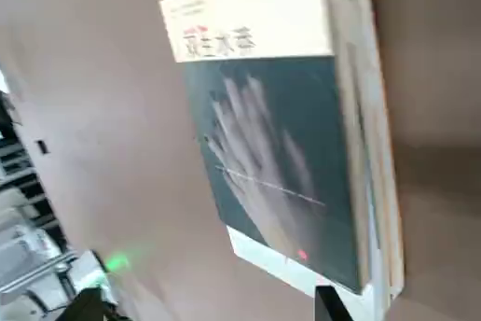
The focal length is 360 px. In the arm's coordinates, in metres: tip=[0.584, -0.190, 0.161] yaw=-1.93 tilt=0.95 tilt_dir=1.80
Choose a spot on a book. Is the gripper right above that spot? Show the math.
Book: pixel (274, 47)
Spot straight below the gripper: (351, 187)
Gap right in the picture ≈ -0.060 m
Gap up in the picture ≈ 0.071 m
Picture right, in the arm's axes = (cos(yaw), sin(yaw)) = (cos(-1.93), sin(-1.93)) = (-0.352, -0.936)
Picture up, in the arm's axes = (-sin(yaw), cos(yaw)) = (0.936, -0.352)
Move = gap right * picture right + gap up * picture up = -0.060 * (-0.352, -0.936) + 0.071 * (0.936, -0.352) = (0.088, 0.031) m
Goal = tip + move = (0.584, -0.190) + (0.088, 0.031) = (0.672, -0.159) m
Length of the move = sqrt(0.088^2 + 0.031^2) = 0.093 m
Lined up (within 0.02 m)? 0.093 >= 0.02, so no
